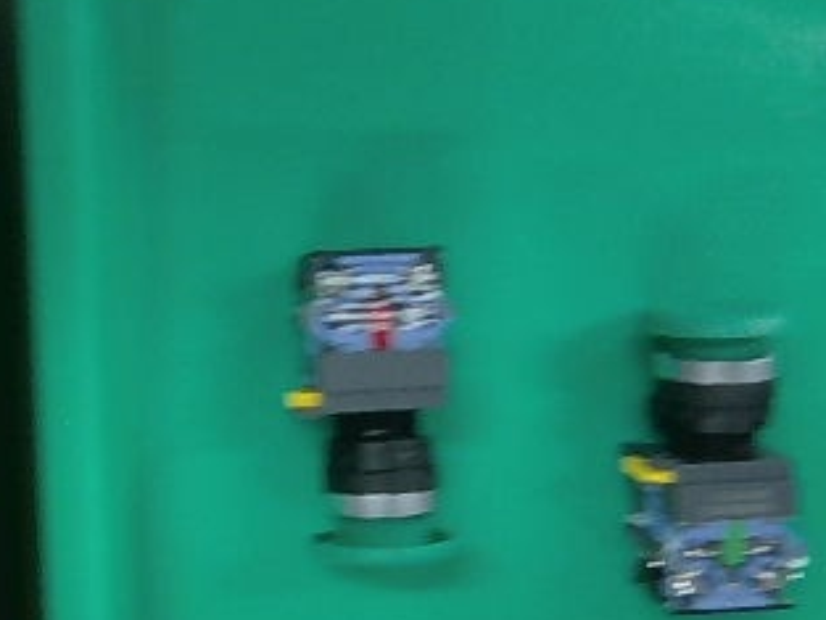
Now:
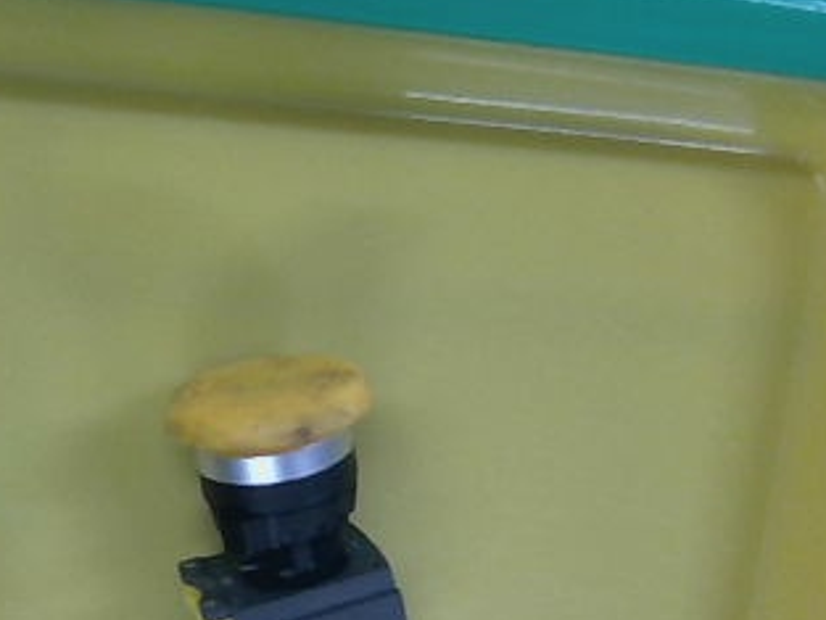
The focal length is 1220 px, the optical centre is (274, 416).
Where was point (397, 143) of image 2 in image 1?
out of view
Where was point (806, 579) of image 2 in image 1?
out of view
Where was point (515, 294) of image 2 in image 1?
out of view
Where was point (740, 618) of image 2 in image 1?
out of view
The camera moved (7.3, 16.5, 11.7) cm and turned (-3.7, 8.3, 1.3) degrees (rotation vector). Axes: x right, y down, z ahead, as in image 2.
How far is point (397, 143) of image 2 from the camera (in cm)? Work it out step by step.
In image 1: out of view, so can't triangulate
Estimated depth: about 25.8 cm
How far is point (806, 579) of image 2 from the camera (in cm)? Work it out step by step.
In image 1: out of view, so can't triangulate
Estimated depth: about 29.4 cm
